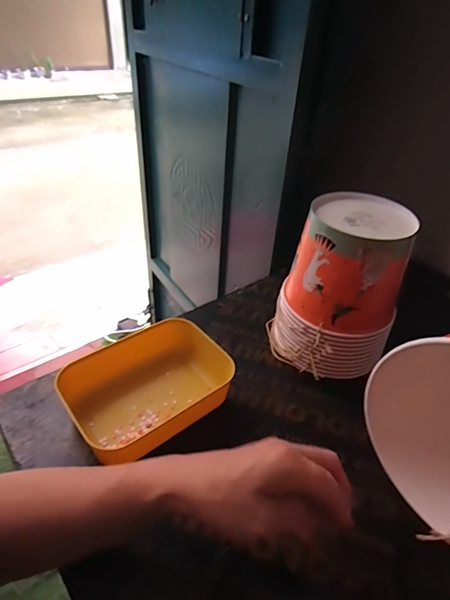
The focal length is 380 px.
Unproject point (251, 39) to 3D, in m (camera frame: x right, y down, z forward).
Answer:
(0.045, -0.445, 0.658)

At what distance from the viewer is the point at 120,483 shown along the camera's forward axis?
0.957ft

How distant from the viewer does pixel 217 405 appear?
47.5 cm

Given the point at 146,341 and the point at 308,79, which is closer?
the point at 146,341

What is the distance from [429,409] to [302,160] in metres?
0.488

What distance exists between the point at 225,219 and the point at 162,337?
18.11 inches

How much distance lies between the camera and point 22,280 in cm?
262.2

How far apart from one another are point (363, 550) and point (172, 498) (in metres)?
0.221

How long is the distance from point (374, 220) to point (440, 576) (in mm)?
384

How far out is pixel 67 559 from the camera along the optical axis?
0.323 m

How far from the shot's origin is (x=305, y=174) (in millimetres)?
698

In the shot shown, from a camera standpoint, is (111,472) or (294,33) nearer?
(111,472)

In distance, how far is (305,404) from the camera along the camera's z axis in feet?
1.637

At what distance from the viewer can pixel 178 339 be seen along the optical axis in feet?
1.758

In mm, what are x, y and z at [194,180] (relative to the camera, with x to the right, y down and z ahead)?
(-80, -315, 1015)

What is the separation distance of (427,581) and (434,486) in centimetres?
11.8

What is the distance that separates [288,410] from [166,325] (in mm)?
199

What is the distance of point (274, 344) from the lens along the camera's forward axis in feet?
1.928

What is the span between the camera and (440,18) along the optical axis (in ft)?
2.047

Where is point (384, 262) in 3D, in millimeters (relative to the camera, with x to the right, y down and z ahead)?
(183, -43, 435)

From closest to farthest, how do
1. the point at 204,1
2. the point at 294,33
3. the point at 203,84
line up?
the point at 294,33 → the point at 204,1 → the point at 203,84

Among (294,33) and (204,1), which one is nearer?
(294,33)

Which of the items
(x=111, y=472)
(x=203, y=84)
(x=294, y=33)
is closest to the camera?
(x=111, y=472)
